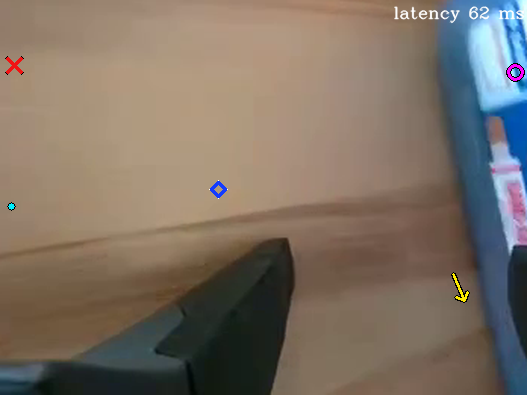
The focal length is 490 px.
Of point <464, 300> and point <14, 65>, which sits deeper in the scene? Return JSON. {"estimate": "point <464, 300>"}
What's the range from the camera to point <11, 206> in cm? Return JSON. {"estimate_cm": 10}
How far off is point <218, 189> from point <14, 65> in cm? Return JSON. {"estimate_cm": 4}
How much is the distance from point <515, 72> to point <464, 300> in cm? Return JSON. {"estimate_cm": 7}
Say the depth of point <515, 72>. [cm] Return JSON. {"estimate_cm": 11}
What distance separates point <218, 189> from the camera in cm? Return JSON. {"estimate_cm": 11}
